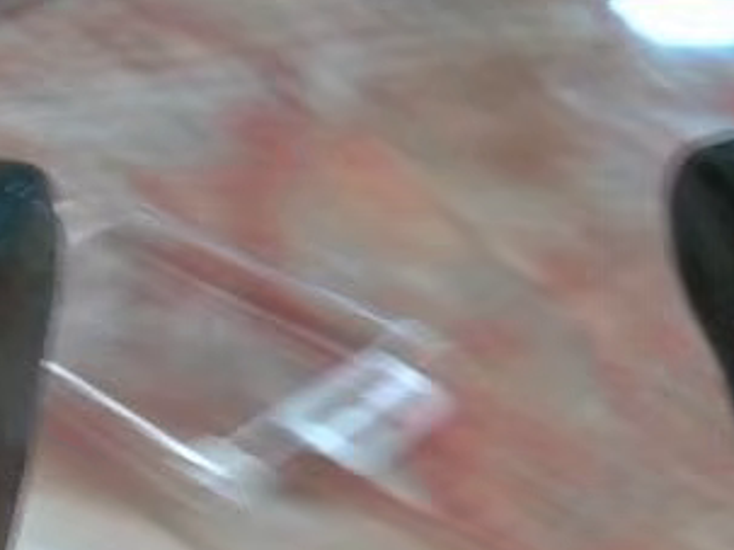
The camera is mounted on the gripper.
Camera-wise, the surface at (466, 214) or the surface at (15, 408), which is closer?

surface at (15, 408)

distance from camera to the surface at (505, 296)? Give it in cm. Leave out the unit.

41.3

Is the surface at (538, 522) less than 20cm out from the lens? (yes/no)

No

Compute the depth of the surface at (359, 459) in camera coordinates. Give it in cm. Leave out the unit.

31.5

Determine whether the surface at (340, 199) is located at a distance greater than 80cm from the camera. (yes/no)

No

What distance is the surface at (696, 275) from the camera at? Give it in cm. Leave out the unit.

10.1

